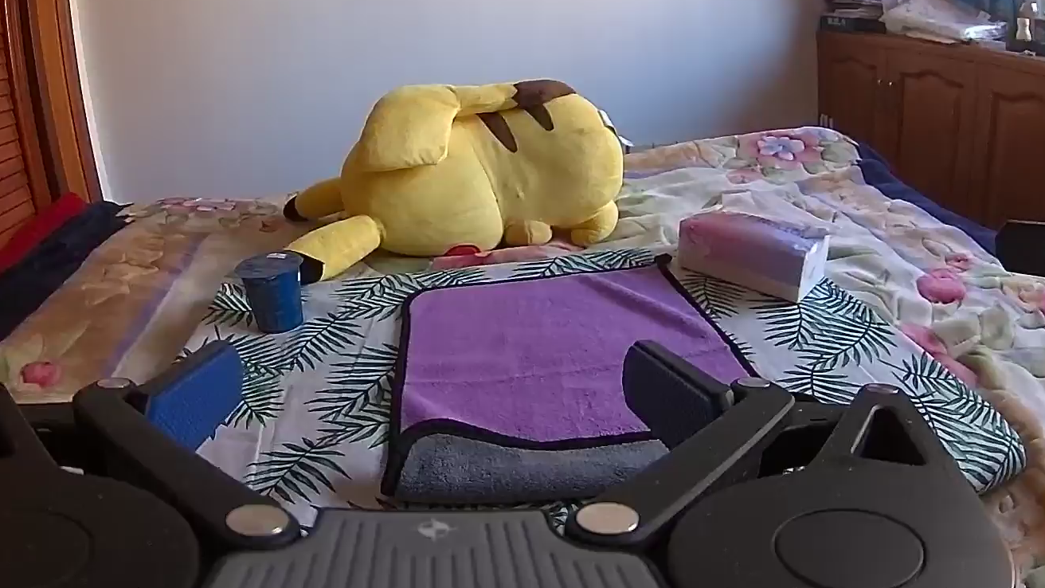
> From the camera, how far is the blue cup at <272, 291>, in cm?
~54.8 cm
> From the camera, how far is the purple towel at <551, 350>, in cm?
~48.1 cm
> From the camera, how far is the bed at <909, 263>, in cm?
~56.9 cm
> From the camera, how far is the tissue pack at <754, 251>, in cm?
~53.3 cm
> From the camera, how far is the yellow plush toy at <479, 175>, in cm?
~75.7 cm
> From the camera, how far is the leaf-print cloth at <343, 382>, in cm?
~47.1 cm
